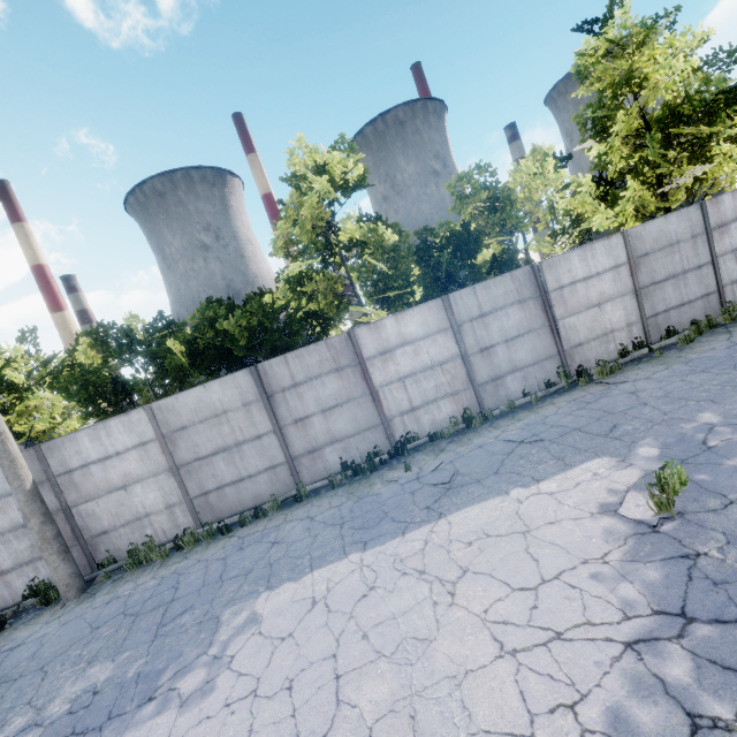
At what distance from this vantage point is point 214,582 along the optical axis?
7262 millimetres

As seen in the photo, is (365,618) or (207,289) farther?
(207,289)

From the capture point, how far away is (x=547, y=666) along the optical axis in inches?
140

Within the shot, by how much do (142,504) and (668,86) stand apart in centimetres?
2184

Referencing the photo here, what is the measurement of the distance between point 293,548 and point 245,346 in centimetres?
701

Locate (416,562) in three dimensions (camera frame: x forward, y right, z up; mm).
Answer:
(5695, 739, -2999)

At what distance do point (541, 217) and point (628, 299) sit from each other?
10216mm

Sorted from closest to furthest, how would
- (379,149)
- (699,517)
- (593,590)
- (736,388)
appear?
(593,590)
(699,517)
(736,388)
(379,149)

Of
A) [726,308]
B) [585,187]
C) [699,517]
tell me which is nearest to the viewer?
[699,517]

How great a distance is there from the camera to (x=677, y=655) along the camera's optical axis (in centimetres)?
326

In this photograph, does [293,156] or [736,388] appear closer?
[736,388]

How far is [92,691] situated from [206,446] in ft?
17.4

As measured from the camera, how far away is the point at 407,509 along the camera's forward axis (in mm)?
7332

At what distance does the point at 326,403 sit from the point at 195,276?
72075mm

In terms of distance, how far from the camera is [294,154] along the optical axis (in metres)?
13.1

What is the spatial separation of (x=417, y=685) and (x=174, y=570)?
6.83 meters

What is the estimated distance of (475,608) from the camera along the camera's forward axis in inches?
177

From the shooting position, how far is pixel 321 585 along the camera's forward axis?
597 centimetres

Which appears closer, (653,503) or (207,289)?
(653,503)

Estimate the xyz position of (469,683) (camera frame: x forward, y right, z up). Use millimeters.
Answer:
(3660, 1001, -3128)

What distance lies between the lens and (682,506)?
16.1ft

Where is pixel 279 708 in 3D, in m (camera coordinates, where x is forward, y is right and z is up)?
(4.13, -1.00, -3.81)

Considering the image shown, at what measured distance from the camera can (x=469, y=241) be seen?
15.4 meters
